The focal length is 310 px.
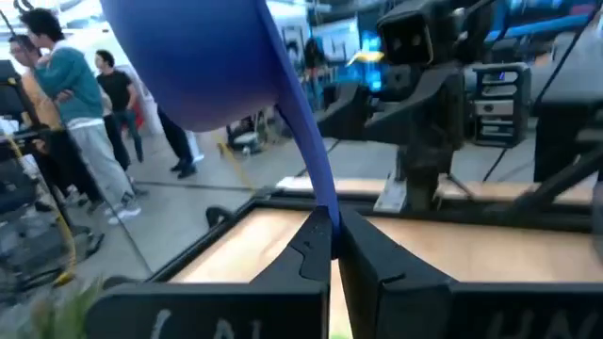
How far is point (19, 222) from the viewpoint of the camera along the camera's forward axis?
2834mm

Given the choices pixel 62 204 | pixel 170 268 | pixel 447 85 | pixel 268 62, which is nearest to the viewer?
pixel 268 62

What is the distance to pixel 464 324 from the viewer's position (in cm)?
3.7

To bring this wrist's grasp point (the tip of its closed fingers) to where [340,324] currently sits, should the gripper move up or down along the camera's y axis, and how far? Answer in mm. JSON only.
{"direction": "down", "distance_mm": 169}

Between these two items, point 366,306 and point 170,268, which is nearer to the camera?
point 366,306

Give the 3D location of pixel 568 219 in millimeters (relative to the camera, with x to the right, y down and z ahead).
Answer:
(407, 73, 464)

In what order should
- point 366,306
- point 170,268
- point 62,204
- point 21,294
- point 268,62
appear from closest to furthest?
point 366,306 < point 268,62 < point 170,268 < point 21,294 < point 62,204

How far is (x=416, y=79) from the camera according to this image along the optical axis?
25.9 cm

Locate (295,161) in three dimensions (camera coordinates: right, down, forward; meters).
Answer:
(-0.107, -0.138, 3.847)

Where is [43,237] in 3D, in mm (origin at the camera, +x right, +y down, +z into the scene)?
(-2223, 558, 2579)

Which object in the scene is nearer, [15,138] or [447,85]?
[447,85]

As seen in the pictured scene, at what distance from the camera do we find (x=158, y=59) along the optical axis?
89mm

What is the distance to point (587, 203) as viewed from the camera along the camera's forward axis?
1.609 ft

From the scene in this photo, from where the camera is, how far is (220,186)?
345.4 cm

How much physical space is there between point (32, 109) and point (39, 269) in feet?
3.852

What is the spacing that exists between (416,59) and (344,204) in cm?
41.4

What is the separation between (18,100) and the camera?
2133 mm

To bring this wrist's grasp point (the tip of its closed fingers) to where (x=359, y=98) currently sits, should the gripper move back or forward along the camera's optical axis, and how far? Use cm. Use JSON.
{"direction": "forward", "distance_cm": 17.0}

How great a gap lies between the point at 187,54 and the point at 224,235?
0.585 meters

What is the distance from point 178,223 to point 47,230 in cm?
115.5

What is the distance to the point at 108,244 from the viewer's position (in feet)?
8.408

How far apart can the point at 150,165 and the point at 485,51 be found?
527.8 cm

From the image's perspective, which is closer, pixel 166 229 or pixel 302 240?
pixel 302 240

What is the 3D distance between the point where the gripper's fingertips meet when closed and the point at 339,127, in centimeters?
17.3

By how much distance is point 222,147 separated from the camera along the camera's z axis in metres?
5.047

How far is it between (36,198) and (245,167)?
210.0 centimetres

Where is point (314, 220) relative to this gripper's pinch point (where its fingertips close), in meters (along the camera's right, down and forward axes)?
(-0.007, -0.004, -0.017)
